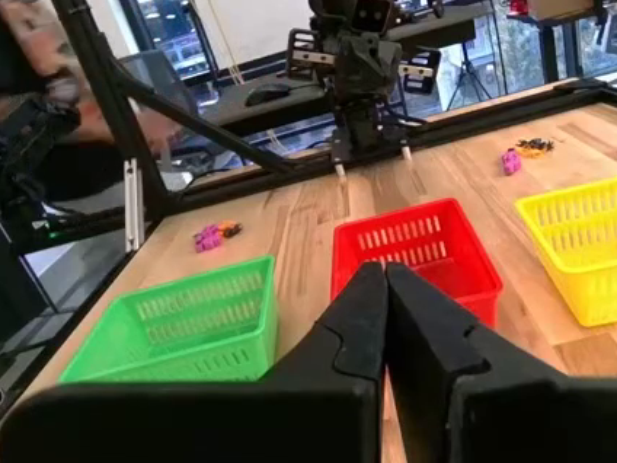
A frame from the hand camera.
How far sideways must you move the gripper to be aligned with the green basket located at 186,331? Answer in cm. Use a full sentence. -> The side-to-side move that centers the gripper on the green basket located at 186,331 is 15.6 centimeters left.
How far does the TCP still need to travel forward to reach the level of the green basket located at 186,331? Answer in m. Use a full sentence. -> The axial distance from the jaws to the green basket located at 186,331 is 0.267 meters.
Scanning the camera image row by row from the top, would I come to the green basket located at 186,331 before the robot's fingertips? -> No.
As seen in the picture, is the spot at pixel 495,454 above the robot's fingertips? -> No.
